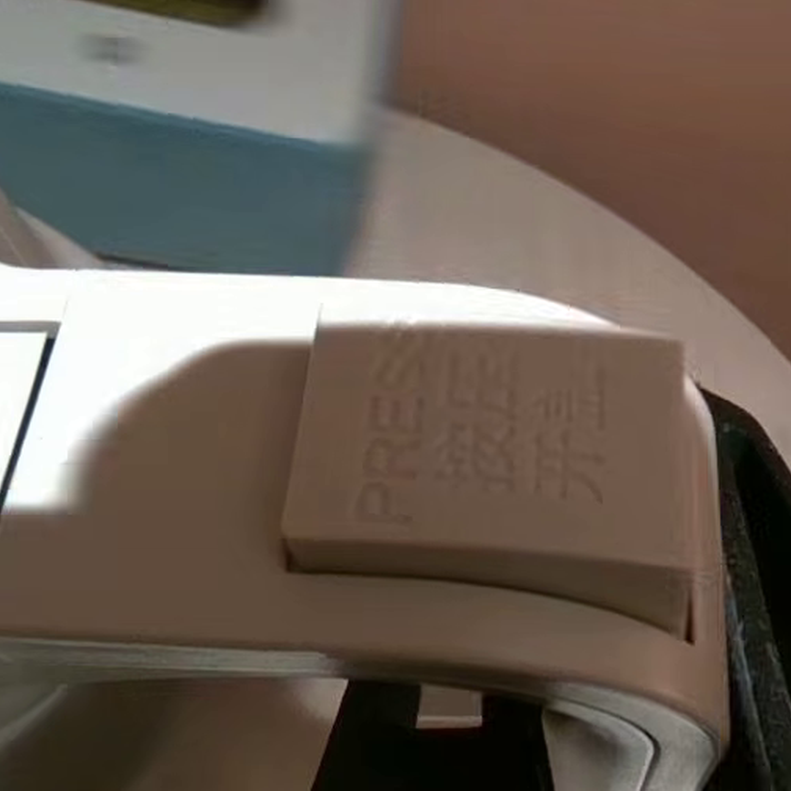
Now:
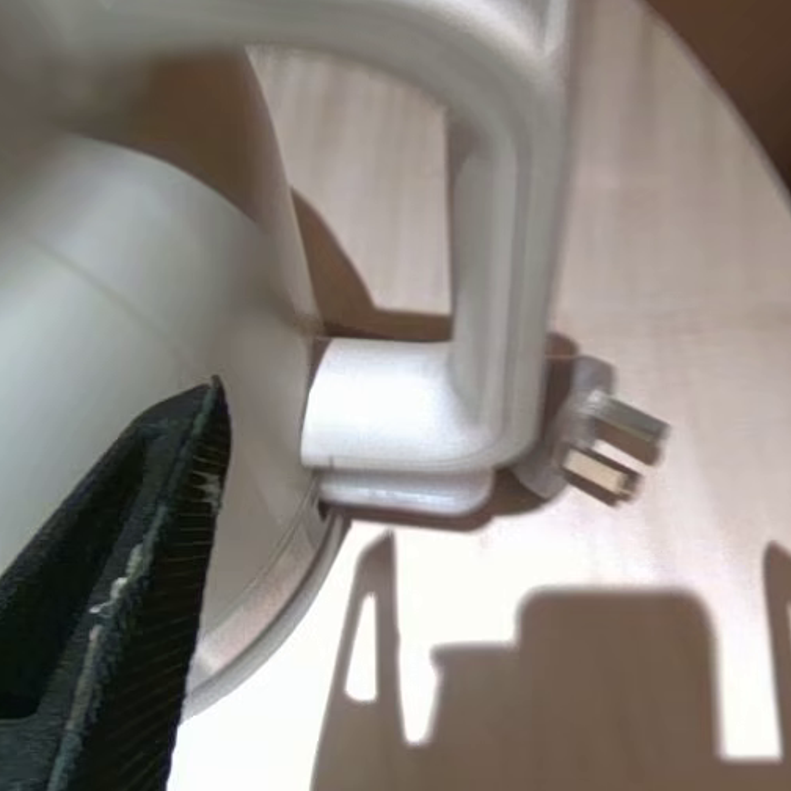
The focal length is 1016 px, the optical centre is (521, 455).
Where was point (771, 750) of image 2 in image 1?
out of view
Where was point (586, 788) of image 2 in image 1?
out of view
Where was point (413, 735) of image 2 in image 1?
out of view
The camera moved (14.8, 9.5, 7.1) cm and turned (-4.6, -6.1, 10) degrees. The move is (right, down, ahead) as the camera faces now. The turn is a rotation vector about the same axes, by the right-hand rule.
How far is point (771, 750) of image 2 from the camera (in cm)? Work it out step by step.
In image 1: out of view, so can't triangulate
Estimated depth: about 23.7 cm
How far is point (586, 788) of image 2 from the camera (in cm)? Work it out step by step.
In image 1: out of view, so can't triangulate
Estimated depth: about 23.6 cm
